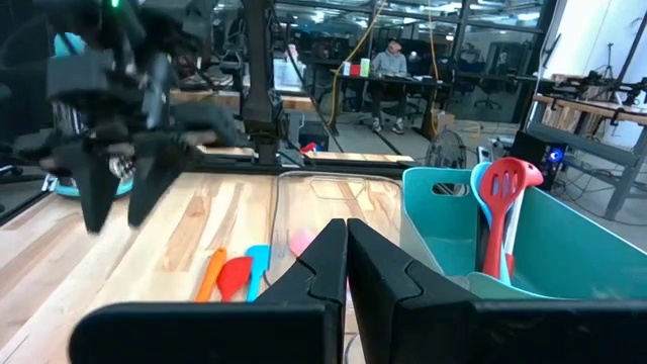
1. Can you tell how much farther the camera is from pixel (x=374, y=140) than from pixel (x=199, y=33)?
Roughly 130.8 inches.
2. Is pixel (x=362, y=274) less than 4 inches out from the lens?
Yes.
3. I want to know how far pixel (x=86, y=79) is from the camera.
Roughly 9.7 inches.
